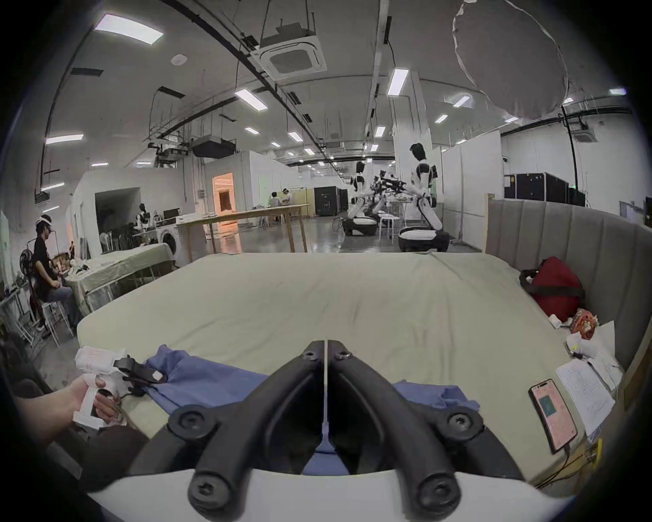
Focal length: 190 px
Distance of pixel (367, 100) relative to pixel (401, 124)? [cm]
231.4 centimeters
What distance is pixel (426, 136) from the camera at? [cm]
282.0 centimeters
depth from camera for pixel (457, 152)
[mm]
2505 millimeters
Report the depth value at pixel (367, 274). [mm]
815 millimeters
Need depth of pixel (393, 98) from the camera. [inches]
170.6 inches
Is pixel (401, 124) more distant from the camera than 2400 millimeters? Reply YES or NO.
YES
